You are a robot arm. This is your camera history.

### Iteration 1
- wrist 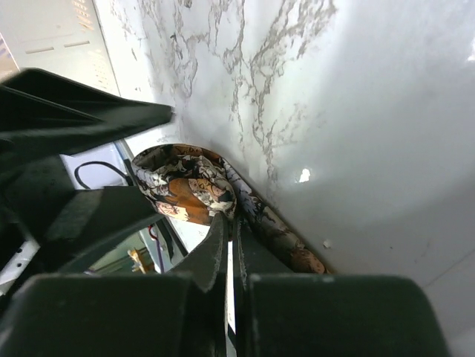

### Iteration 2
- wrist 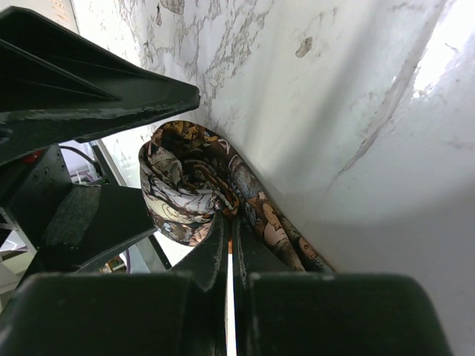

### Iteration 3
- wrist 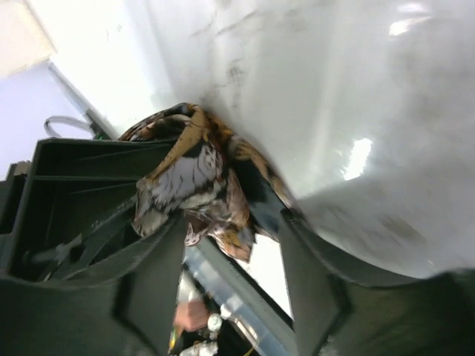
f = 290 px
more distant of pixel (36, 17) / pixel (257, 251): pixel (36, 17)
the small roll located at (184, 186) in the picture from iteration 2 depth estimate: 14 centimeters
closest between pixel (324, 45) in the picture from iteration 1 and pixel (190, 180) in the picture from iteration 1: pixel (324, 45) in the picture from iteration 1
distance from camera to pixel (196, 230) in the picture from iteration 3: 15 centimeters
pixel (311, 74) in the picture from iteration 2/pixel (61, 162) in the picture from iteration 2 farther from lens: pixel (61, 162) in the picture from iteration 2
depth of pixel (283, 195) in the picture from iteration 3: 14 centimeters
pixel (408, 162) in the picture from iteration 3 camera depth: 8 centimeters
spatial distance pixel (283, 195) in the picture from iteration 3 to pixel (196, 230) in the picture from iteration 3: 5 centimeters
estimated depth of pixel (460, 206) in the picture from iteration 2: 7 centimeters
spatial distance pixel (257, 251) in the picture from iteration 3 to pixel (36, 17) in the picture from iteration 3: 44 centimeters
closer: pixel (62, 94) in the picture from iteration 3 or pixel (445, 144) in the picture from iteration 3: pixel (445, 144) in the picture from iteration 3
